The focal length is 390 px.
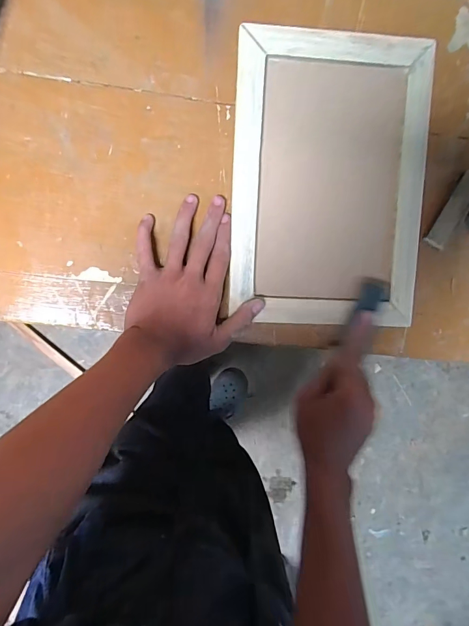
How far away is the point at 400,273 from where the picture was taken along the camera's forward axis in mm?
418

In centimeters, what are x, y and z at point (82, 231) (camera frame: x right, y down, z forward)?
(-15.8, -8.5, 40.2)

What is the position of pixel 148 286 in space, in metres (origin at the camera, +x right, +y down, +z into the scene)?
(-0.088, -0.027, 0.393)

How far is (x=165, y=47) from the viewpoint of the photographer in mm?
390

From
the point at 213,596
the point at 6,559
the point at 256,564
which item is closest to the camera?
the point at 6,559

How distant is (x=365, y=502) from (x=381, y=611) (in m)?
0.40

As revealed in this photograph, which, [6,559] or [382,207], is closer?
[6,559]

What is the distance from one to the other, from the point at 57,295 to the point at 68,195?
0.343 ft

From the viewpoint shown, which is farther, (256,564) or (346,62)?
(256,564)

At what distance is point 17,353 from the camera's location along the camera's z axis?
1.18 m

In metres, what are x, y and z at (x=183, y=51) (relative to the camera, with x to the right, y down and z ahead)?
(-0.052, -0.265, 0.392)

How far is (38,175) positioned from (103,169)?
0.213ft

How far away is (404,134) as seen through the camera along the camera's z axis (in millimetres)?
402

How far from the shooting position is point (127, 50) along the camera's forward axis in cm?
38.8

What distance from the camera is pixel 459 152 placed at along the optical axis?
1.380ft

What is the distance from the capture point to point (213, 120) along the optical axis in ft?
1.33

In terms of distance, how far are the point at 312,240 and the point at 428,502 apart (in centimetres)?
127.4

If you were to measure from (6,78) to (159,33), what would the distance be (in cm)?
15.9

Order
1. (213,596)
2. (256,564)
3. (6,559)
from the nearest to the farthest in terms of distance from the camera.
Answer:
(6,559), (213,596), (256,564)

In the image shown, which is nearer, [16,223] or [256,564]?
[16,223]

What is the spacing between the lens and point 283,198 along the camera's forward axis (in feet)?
1.36

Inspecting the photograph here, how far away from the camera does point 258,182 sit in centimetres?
40.3

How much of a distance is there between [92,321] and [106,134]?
0.636 feet
